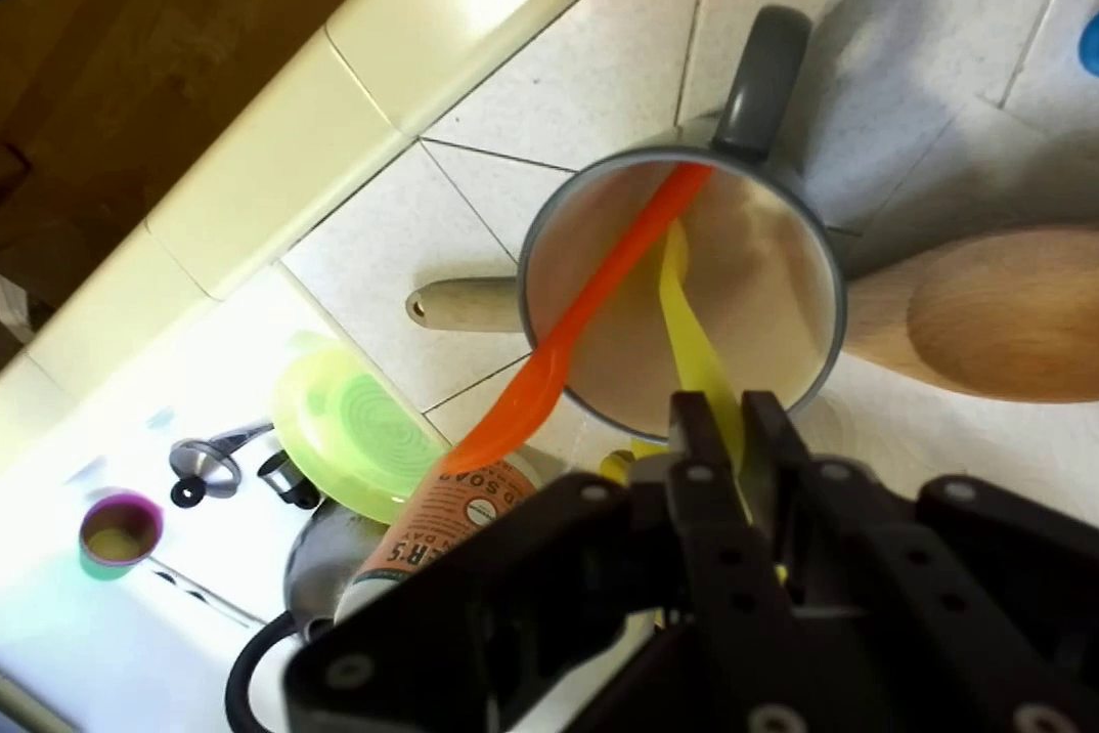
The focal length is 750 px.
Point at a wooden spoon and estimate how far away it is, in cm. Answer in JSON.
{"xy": [1031, 314], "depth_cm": 26.5}
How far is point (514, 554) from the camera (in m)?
0.104
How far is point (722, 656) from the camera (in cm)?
7.7
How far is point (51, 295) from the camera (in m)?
1.494
